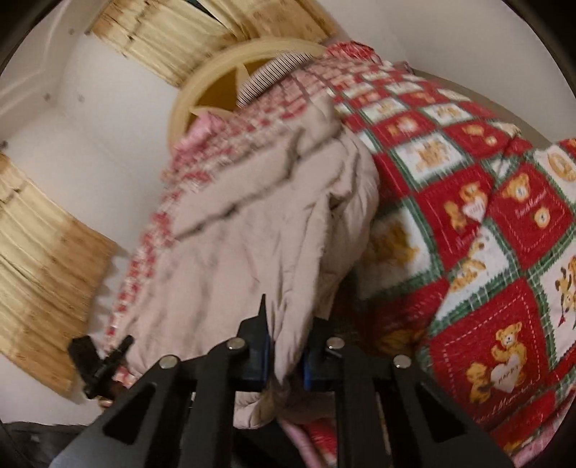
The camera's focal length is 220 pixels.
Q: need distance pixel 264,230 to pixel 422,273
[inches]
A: It comes to 7.1in.
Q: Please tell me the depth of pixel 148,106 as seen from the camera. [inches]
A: Maybe 60.4in.
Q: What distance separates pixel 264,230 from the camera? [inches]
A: 10.4in or so.
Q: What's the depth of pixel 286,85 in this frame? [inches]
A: Around 41.0in.
